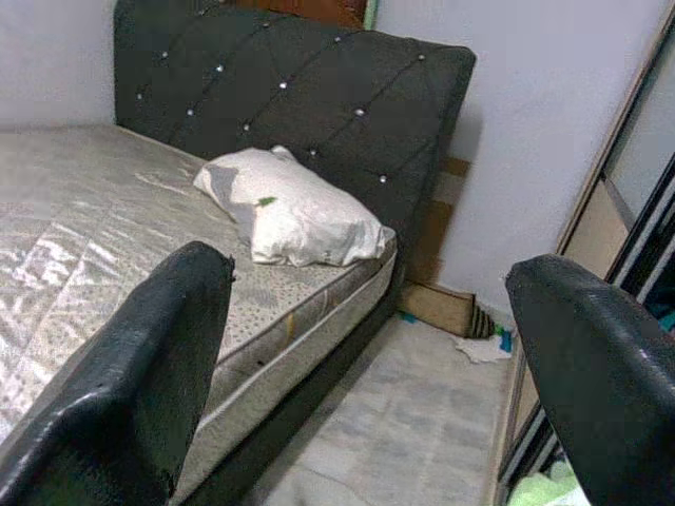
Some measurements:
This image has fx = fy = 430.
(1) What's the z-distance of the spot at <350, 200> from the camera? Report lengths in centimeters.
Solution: 110.8 cm.
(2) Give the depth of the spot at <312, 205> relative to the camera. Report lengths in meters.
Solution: 1.041 m.
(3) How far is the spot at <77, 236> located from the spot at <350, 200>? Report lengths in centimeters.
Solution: 63.2 cm.
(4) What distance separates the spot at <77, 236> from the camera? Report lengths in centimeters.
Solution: 92.7 cm.
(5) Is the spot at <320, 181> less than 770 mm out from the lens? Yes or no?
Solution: No.
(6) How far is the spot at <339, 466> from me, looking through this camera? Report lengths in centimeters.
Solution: 99.3 cm.
